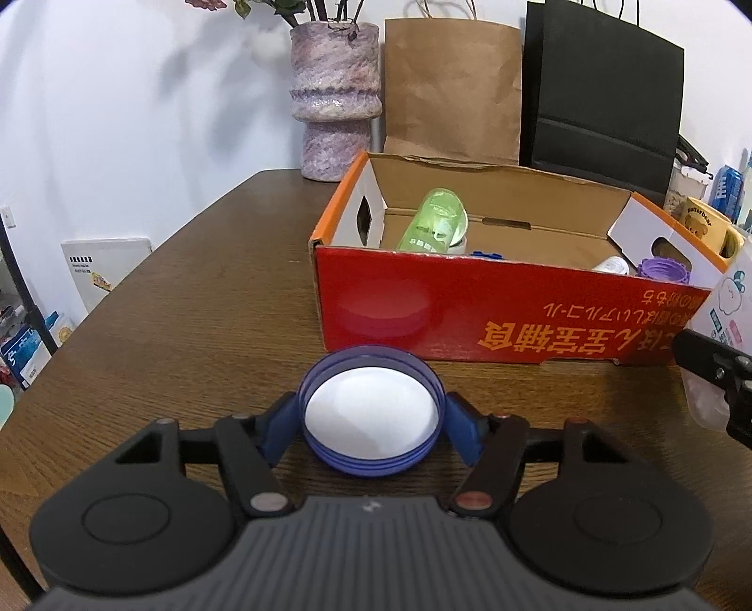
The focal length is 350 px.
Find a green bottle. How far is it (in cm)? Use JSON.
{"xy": [432, 230], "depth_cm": 22.2}
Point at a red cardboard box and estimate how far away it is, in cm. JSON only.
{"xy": [536, 306], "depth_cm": 16.5}
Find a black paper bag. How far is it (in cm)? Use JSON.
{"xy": [601, 81], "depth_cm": 32.9}
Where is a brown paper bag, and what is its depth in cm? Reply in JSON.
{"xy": [452, 75], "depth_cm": 40.6}
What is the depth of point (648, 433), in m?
0.15
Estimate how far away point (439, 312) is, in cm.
17.4
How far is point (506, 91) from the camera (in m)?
0.40
